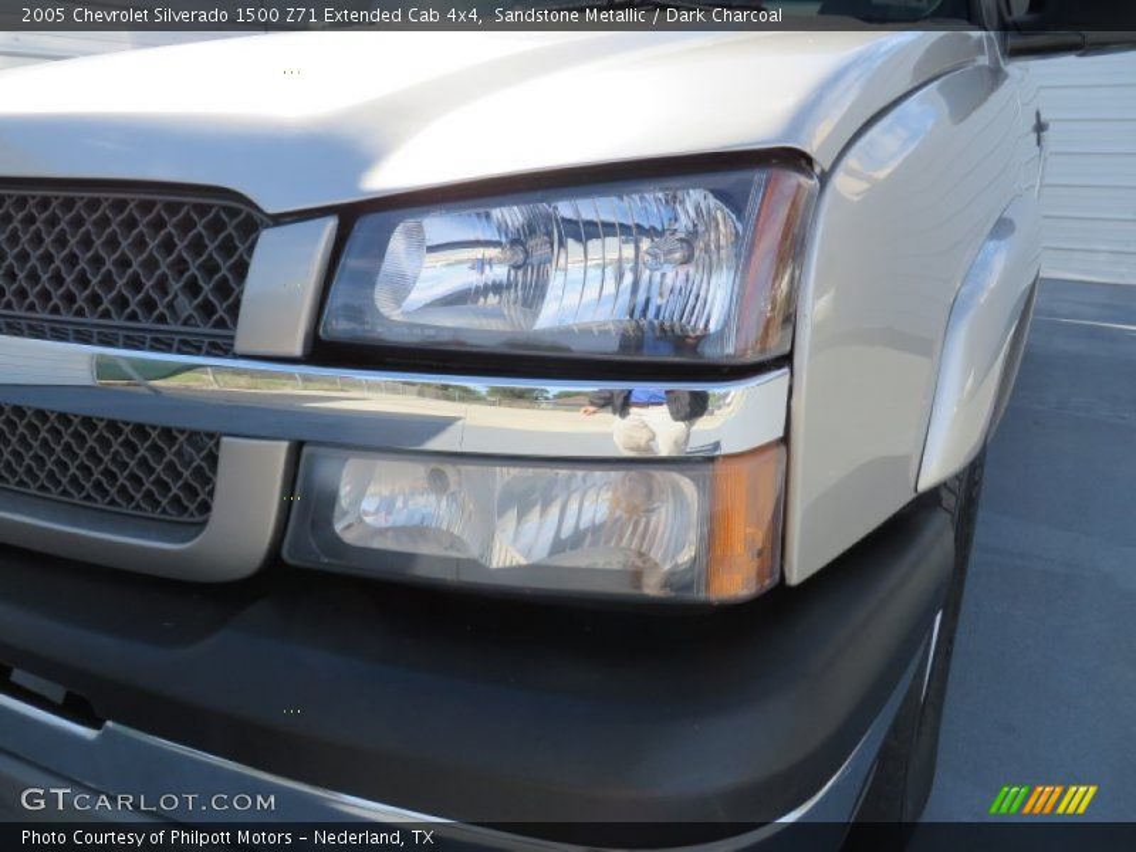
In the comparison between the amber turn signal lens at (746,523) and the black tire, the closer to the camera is the amber turn signal lens.
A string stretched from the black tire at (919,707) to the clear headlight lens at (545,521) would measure sixty-five centimetres.
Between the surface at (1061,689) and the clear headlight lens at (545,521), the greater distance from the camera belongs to the surface at (1061,689).
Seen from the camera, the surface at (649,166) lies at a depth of one hundred forty-four centimetres.
